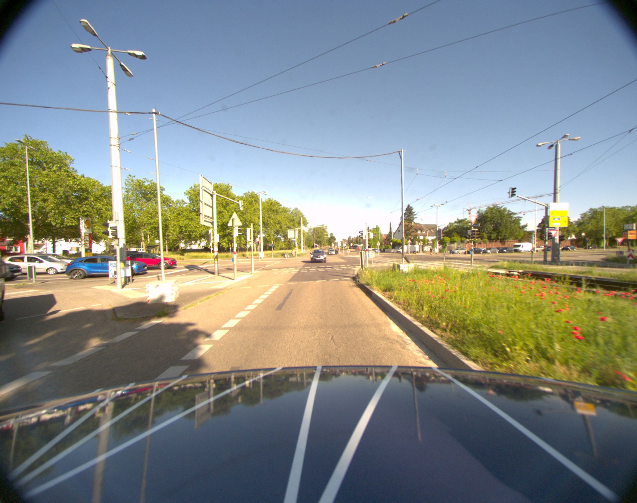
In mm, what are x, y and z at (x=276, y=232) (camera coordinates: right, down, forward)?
(-15246, -7616, 78358)

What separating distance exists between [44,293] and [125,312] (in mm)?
8489

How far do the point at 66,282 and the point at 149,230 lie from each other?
27.0m

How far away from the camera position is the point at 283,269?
18712mm

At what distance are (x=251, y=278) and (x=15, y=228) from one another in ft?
165

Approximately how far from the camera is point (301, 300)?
7.51 m

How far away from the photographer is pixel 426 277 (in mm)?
9156

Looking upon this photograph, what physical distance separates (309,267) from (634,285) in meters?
17.4

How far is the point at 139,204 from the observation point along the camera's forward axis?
1602 inches

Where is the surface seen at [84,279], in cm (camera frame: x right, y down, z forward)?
(-1613, 174, 1536)

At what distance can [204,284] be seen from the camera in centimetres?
1210

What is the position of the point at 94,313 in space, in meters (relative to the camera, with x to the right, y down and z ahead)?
(-6.74, 1.79, 6.70)

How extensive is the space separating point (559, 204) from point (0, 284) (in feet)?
119

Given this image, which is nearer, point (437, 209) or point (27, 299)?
point (27, 299)

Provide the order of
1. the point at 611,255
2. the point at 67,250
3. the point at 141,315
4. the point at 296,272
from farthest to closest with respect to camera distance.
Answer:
the point at 67,250
the point at 611,255
the point at 296,272
the point at 141,315

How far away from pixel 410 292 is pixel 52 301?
13.5 meters

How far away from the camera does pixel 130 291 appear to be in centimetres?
1026

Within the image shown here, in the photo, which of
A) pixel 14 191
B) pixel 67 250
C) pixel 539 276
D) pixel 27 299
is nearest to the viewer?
pixel 27 299

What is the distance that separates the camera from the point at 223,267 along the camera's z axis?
22624 millimetres

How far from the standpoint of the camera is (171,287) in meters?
7.09

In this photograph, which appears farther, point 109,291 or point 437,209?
point 437,209

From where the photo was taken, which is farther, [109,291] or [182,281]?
[182,281]

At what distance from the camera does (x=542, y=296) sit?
528 centimetres
